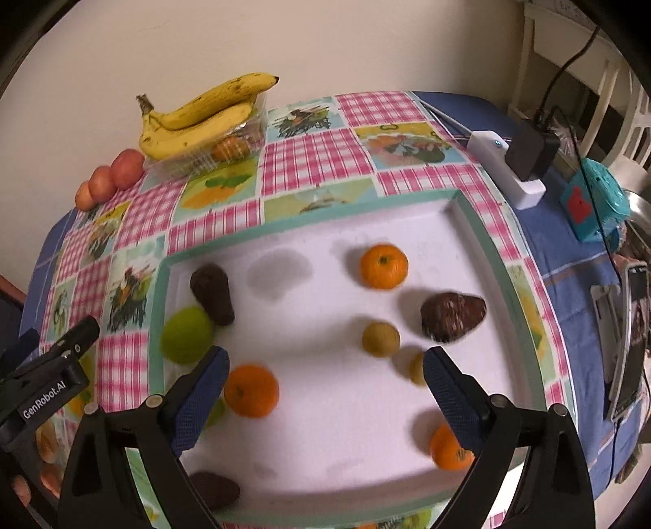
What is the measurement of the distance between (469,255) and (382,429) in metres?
0.159

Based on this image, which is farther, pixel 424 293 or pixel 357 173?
pixel 357 173

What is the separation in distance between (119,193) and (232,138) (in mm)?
309

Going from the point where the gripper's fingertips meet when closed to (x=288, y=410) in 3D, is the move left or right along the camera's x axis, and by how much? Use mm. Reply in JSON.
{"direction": "left", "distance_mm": 27}

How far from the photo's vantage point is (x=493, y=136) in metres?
0.229

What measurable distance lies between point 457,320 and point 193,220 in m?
0.277

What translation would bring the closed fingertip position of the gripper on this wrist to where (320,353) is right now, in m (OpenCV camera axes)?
(-0.004, 0.017, 0.049)

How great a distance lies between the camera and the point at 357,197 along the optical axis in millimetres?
232

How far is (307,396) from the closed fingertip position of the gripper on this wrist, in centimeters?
6.1

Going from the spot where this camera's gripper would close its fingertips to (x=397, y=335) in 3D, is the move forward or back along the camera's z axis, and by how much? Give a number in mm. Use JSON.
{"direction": "forward", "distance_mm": 30}

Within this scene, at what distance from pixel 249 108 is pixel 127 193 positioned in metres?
0.286

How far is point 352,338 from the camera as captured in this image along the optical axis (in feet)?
0.590

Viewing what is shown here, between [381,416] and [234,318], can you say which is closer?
[381,416]

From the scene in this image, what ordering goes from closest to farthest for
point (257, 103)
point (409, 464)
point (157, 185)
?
point (409, 464) < point (257, 103) < point (157, 185)

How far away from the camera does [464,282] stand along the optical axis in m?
0.184

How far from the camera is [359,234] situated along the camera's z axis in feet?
0.711

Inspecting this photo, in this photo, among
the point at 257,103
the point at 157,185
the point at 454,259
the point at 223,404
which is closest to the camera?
the point at 223,404

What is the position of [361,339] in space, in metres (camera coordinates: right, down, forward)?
(0.027, 0.044, 0.178)

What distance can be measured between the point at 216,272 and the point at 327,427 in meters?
0.149

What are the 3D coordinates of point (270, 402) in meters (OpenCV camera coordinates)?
(-0.035, 0.079, 0.145)

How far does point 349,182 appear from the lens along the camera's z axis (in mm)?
240

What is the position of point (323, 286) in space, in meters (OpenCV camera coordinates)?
(-0.001, 0.005, 0.200)

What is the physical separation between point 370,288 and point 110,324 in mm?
305

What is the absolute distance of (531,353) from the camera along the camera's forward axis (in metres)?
0.129

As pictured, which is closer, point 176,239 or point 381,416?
point 381,416

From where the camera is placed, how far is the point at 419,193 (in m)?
0.194

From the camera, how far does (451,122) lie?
0.944ft
